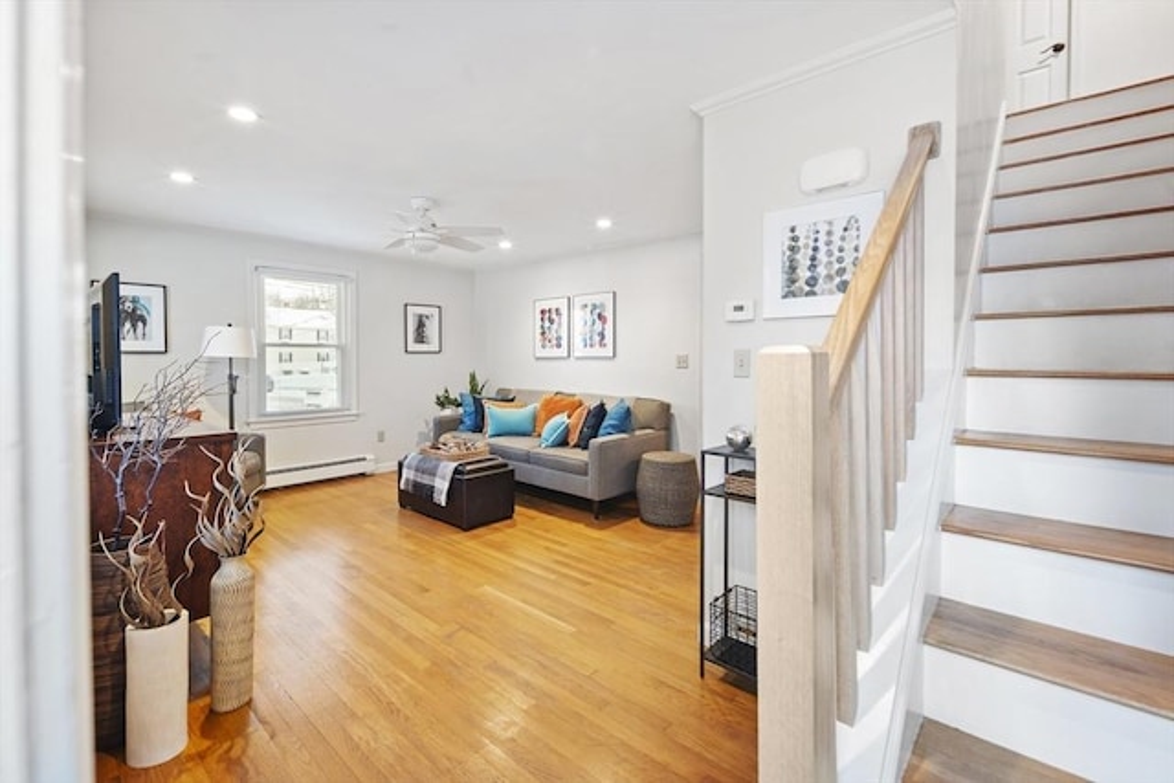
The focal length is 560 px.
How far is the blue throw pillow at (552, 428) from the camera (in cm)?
480.9
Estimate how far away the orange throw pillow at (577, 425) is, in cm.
482.4
